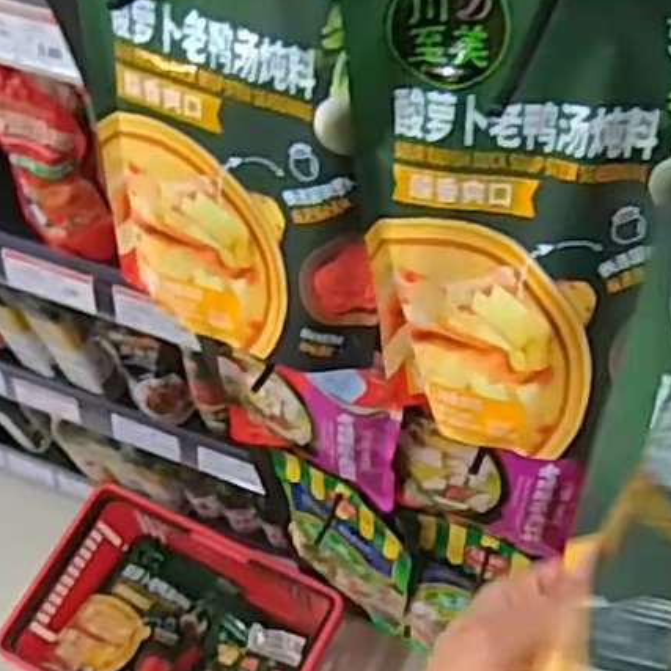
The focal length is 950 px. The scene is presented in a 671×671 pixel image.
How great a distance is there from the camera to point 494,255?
465 millimetres

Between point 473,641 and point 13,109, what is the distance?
22.09 inches

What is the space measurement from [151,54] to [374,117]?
0.412 ft

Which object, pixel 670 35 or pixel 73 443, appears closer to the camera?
pixel 670 35

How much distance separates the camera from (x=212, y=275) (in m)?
0.558

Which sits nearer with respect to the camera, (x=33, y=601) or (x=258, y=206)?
(x=258, y=206)

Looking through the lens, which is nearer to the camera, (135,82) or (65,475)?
(135,82)

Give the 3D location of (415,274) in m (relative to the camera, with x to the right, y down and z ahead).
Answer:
(0.041, -0.029, 0.491)

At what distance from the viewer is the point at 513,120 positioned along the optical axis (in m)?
0.433

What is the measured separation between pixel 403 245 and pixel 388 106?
0.073m

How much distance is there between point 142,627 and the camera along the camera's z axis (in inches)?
53.62

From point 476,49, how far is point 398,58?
0.034 m

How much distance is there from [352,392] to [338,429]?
0.059m

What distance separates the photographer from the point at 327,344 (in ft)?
1.820

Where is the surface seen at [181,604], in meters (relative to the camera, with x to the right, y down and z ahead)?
(-0.233, 0.409, 1.401)

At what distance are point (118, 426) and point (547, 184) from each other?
0.809 m

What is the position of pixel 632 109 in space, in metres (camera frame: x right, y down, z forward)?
(0.127, -0.095, 0.416)

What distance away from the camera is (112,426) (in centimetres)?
114.5

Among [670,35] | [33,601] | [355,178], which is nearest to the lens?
[670,35]

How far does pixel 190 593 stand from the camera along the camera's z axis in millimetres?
1421

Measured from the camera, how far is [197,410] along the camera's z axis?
1.087m

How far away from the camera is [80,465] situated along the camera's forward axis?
4.605ft

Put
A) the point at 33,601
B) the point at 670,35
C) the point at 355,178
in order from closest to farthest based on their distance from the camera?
the point at 670,35, the point at 355,178, the point at 33,601
